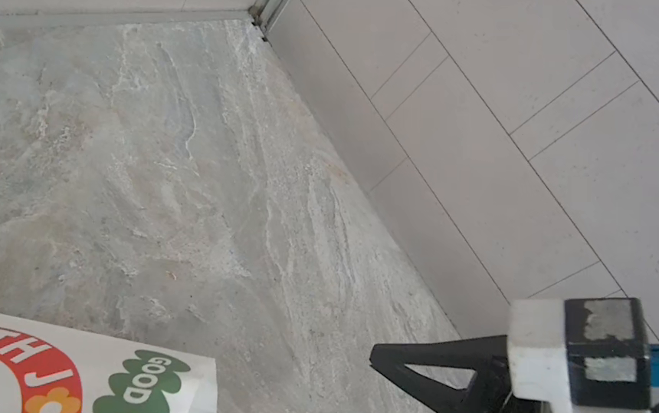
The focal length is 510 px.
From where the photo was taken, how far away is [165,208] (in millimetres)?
510

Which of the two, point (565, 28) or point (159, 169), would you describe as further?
point (565, 28)

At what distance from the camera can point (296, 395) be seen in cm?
49.5

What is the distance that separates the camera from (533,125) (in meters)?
0.67

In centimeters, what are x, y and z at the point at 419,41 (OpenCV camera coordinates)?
(11.1, -20.1, 72.7)

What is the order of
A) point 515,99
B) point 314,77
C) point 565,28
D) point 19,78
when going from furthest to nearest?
point 314,77
point 515,99
point 565,28
point 19,78

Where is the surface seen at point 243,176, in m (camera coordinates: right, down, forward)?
(-0.107, -0.031, 0.607)

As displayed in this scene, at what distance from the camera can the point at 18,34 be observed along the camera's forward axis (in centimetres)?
51.0

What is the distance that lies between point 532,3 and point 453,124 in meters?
0.15

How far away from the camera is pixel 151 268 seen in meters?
0.46

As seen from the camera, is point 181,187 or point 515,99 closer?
point 181,187

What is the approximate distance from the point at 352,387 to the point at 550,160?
353 mm

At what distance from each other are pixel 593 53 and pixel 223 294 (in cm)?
47.1

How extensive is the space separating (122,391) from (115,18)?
53.9cm

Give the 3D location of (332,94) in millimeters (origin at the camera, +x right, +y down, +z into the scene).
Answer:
(-4, -158, 820)

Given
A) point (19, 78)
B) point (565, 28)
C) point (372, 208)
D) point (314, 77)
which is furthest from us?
point (314, 77)

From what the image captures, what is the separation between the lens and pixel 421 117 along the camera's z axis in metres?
0.75

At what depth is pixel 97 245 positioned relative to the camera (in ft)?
1.45

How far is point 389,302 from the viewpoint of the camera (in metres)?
0.65

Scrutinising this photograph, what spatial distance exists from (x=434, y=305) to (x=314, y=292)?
0.20 metres

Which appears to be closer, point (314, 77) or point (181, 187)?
point (181, 187)

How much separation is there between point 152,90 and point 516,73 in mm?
436

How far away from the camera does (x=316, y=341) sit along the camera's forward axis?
54.6cm
